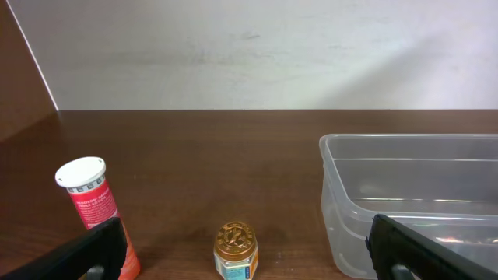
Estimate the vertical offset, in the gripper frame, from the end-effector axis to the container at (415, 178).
Shift 10.9 centimeters down.
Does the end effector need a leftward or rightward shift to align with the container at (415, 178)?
Hmm, right.
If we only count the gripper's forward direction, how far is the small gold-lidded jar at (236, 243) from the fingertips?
Roughly 10.0 centimeters ahead of the tips.
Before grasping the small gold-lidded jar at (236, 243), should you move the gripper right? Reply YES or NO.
NO
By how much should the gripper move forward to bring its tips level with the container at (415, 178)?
19.2 centimeters in the pointing direction.
